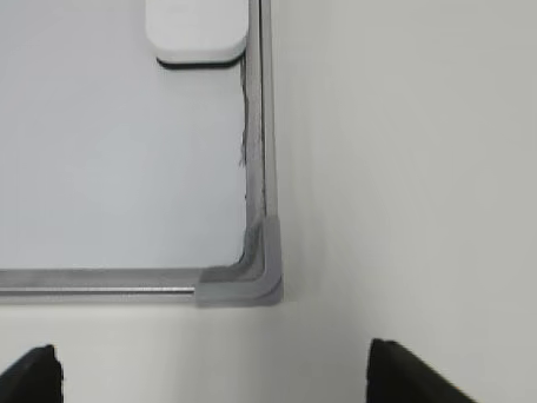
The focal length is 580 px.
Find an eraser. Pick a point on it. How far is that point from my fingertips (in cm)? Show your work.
Where the fingertips would meet: pixel (211, 382), depth ~ 12.1 cm
Eraser: pixel (197, 28), depth ~ 36.5 cm
Ahead = object depth - fingertip depth = 36.5 - 12.1 = 24.4 cm
Right of the fingertips ~ -1.1 cm
Down from the fingertips ~ -17.2 cm
Straight-line distance = sqrt(ahead**2 + right**2 + down**2) = sqrt(24.4**2 + (-1.1)**2 + (-17.2)**2) = 29.9 cm
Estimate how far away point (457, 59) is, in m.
0.356
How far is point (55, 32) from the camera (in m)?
0.373
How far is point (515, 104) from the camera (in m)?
0.344
